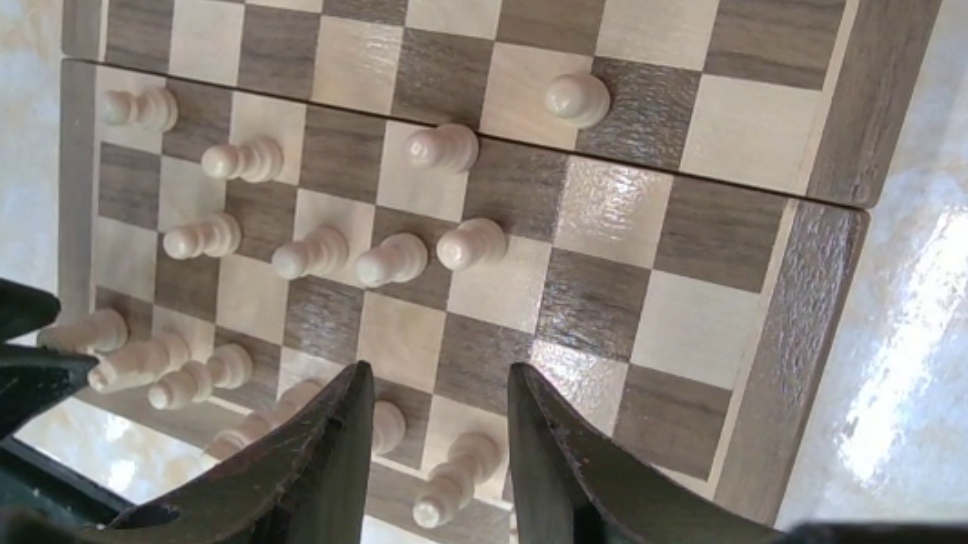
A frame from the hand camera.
**Question:** is the board seen at (674,301) on the right or left of the robot hand in this shot?
**Answer:** right

**Question:** In the picture, would the board seen at (674,301) be moved right or left to get to the pale pawn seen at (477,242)?
**Answer:** left

